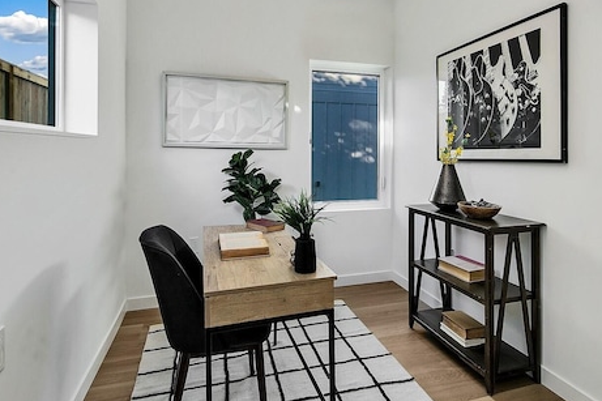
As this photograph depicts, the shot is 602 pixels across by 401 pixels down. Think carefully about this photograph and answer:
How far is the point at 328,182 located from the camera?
3.52m

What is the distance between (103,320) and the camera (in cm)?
233

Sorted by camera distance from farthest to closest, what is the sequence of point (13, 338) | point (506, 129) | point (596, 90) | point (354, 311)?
point (354, 311)
point (506, 129)
point (596, 90)
point (13, 338)

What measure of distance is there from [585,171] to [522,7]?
3.33 feet

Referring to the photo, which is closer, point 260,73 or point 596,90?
point 596,90

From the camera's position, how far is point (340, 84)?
11.4 ft

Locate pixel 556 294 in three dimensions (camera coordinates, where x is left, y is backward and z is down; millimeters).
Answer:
(-1354, -1947, 491)

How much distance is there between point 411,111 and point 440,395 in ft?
7.16

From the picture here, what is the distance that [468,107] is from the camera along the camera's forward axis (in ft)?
8.09

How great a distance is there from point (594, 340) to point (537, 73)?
1375 mm

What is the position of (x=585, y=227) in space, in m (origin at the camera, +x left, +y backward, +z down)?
(-1.39, -1.77, 0.13)

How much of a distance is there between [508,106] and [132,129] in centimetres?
269

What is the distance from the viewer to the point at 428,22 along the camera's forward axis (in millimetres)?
2880

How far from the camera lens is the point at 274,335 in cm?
238

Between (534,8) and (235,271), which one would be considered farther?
(534,8)

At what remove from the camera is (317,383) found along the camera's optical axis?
6.65 feet

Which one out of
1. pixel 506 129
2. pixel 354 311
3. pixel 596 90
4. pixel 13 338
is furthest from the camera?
pixel 354 311

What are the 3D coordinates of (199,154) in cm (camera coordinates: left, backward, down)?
(85, -304, -39)

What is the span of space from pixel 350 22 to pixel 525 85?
1.81 meters

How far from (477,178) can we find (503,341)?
3.42ft

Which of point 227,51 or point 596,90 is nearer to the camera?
point 596,90

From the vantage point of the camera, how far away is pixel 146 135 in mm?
2925

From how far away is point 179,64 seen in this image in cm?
293
